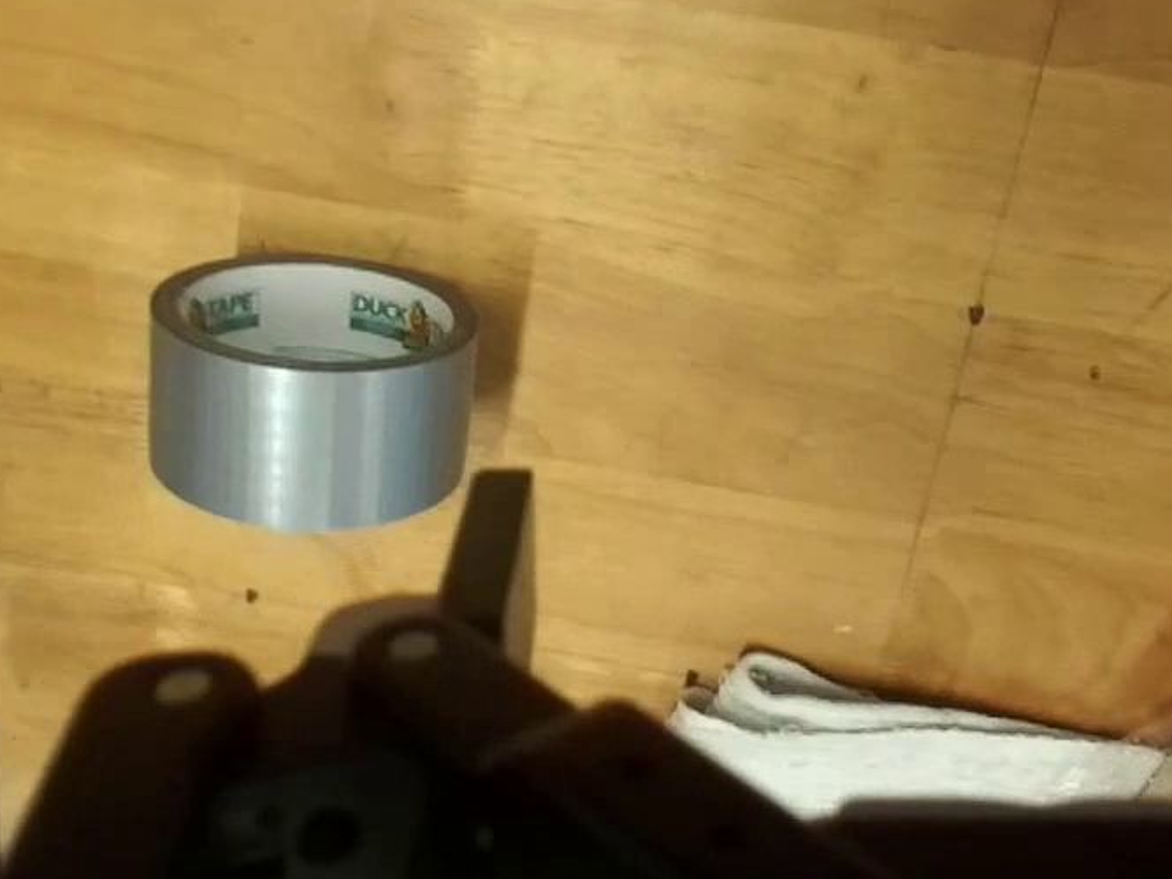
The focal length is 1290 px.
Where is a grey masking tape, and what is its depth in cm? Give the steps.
Location: (318, 443)
Edge pixels: (150, 392), (471, 392)
Span in pixels = 471 − 150 = 321 px
Physical span ≈ 8.6 cm
Distance = focal length × physical span / span in pixels = 1290 × 8.6 / 321 = 34.6 cm
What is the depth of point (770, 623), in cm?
44.9
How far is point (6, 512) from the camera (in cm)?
46.0
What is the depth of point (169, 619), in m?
0.471
